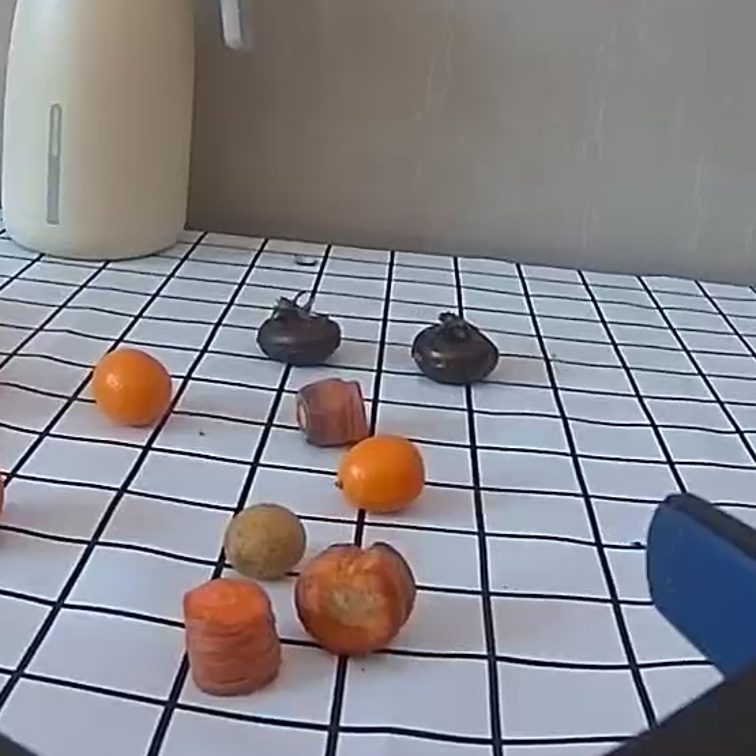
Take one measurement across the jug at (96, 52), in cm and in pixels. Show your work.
Physical span ≈ 12.7 cm
Opposite edges: (11, 42), (194, 65)
Span in pixels = √((194 − 11)² + (65 − 42)²) = 184 px
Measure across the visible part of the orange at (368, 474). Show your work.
Physical span ≈ 3.4 cm
Opposite edges: (337, 474), (424, 474)
Span in pixels = 424 − 337 = 87 px
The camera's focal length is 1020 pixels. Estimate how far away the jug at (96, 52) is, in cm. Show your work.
Depth = focal length × physical span ÷ span in pixels = 1020 × 12.7 ÷ 184 = 70.4 cm
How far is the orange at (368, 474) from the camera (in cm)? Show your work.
Depth = focal length × physical span ÷ span in pixels = 1020 × 3.4 ÷ 87 = 39.9 cm
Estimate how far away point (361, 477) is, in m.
0.388
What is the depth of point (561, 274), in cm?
74.4
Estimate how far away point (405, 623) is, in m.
0.304
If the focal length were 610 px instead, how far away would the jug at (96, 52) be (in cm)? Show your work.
Depth = focal length × physical span ÷ span in pixels = 610 × 12.7 ÷ 184 = 42.1 cm
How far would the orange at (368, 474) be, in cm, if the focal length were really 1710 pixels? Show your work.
Depth = focal length × physical span ÷ span in pixels = 1710 × 3.4 ÷ 87 = 66.8 cm
